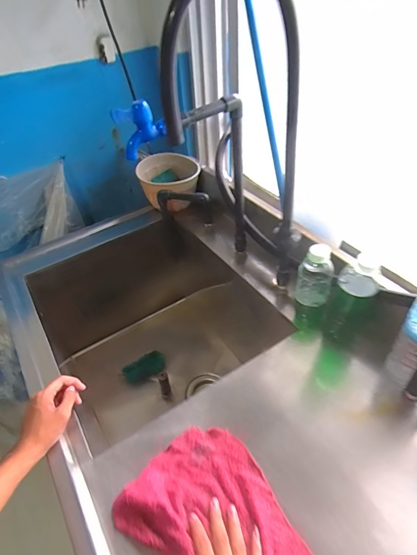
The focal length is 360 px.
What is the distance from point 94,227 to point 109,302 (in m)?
0.304

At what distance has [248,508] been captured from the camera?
0.487 m

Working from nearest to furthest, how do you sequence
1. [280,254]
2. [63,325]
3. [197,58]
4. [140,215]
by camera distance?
[280,254]
[197,58]
[140,215]
[63,325]

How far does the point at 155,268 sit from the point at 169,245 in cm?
10.9

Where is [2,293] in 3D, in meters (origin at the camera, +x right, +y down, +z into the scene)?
(-0.546, 0.042, 0.941)

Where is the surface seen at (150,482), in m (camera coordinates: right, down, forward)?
(-0.082, 0.289, 0.507)

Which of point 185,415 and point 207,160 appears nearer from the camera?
point 185,415

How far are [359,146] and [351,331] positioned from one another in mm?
568

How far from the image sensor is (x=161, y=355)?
105.6 cm

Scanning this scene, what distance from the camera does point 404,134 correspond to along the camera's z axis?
3.259 feet

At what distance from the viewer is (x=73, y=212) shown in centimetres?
107.2

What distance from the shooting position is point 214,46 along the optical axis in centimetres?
89.8

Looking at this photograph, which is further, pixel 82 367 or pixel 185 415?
pixel 82 367

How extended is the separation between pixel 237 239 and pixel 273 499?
52.4cm

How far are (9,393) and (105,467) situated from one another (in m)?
0.621

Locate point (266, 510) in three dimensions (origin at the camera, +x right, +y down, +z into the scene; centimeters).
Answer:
(7.7, 31.1, 48.4)

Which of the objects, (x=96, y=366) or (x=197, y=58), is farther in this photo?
(x=96, y=366)

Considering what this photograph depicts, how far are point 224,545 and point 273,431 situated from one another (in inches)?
6.89

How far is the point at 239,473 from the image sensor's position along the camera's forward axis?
1.704ft

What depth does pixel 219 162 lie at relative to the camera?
930 mm

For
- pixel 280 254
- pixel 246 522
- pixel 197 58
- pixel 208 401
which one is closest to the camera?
pixel 246 522

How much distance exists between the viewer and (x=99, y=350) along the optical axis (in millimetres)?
1111

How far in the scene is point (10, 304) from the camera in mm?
966
